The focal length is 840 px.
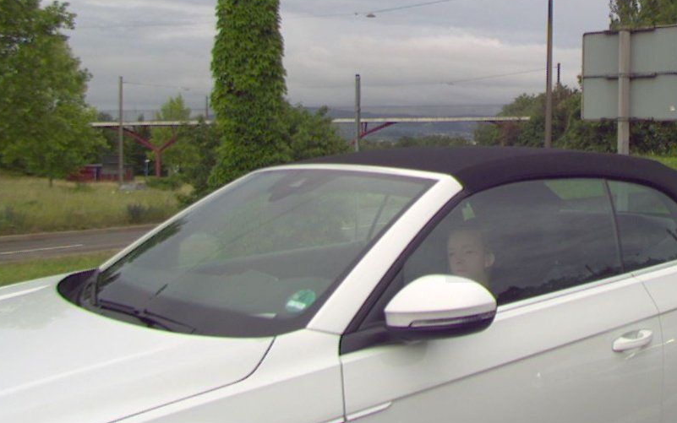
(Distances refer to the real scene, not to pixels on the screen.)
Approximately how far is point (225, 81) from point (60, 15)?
1844 cm

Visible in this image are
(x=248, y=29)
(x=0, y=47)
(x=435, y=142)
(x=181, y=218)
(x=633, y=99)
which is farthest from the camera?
(x=0, y=47)

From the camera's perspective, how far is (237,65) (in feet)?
47.7

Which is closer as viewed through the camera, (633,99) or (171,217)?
(171,217)

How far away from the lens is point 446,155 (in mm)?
2771

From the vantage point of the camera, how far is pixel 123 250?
333cm

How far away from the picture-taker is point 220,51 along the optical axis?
48.3ft

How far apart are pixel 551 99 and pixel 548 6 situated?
10.5m

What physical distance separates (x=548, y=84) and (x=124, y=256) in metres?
40.2

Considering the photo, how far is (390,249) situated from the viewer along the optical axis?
3.93m

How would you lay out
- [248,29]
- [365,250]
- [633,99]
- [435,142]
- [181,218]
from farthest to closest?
[248,29] > [633,99] > [365,250] > [181,218] > [435,142]

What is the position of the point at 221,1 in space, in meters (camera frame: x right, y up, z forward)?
(-1.95, 3.45, 14.52)

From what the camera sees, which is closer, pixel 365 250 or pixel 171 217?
pixel 171 217

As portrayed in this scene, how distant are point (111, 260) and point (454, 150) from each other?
1376mm

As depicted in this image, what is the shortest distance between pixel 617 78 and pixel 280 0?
5.99 metres

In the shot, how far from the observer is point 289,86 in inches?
591

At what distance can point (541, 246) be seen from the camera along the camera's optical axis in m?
4.01

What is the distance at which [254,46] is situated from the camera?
47.4 feet

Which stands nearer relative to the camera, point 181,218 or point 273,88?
point 181,218

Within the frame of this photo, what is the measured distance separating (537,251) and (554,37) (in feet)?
129

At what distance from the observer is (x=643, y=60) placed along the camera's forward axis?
13328mm

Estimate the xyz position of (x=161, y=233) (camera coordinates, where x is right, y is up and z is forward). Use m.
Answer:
(-0.68, -0.08, 3.44)

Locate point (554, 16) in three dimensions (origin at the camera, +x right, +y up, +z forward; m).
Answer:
(10.95, 9.52, 41.12)
